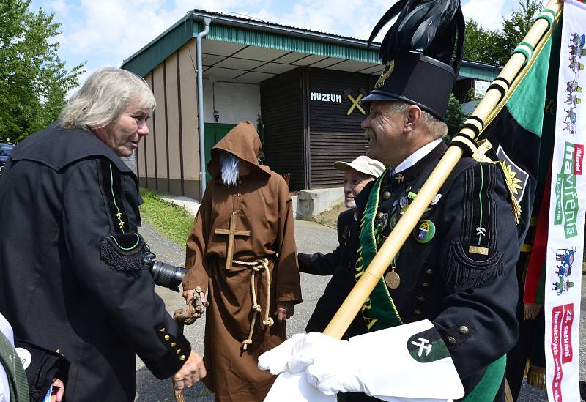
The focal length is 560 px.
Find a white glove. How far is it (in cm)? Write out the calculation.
Position in the image: (316, 362)
Edges: (262, 354), (359, 373)
Apparent size = sqrt((359 - 262)^2 + (373 - 354)^2) = 99 px
Actual size: about 23.5 cm
Distance = focal length * actual size / apparent size = 560 * 23.5 / 99 = 132.9 cm
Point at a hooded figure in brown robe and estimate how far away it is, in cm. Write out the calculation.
Position in the image: (249, 268)
Edges: (240, 400), (247, 121)
Apparent size = sqrt((247 - 240)^2 + (400 - 121)^2) = 279 px
Actual size: about 133.0 cm
Distance = focal length * actual size / apparent size = 560 * 133.0 / 279 = 267.0 cm
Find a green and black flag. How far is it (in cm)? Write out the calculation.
Position in the image: (528, 185)
Edges: (516, 396), (546, 9)
Apparent size = sqrt((546 - 516)^2 + (396 - 9)^2) = 388 px
Actual size: about 123.9 cm
Distance = focal length * actual size / apparent size = 560 * 123.9 / 388 = 178.8 cm
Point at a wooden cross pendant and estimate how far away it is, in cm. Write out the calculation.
Position in the image: (231, 239)
Edges: (228, 269), (234, 212)
Apparent size = sqrt((234 - 228)^2 + (269 - 212)^2) = 57 px
Actual size: about 26.9 cm
Distance = focal length * actual size / apparent size = 560 * 26.9 / 57 = 264.3 cm
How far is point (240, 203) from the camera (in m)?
2.692
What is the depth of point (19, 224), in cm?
163.7
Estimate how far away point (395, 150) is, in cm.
172.4
